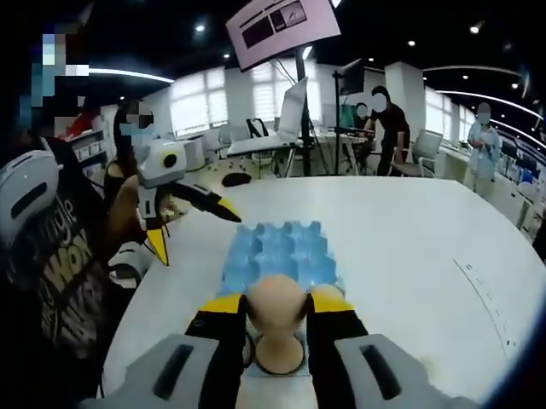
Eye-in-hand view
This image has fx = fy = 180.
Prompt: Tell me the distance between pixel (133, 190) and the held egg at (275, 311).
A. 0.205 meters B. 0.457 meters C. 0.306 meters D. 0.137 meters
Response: C.

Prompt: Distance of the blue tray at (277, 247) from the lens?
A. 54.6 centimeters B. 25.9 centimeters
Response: B.

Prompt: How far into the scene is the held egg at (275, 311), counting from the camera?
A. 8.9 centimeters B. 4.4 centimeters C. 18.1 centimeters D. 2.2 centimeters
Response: A.

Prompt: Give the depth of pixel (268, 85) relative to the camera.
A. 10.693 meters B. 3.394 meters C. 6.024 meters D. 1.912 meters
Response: B.

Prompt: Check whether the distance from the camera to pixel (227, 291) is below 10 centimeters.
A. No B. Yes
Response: A.

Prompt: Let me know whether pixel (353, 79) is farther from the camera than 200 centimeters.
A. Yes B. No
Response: B.

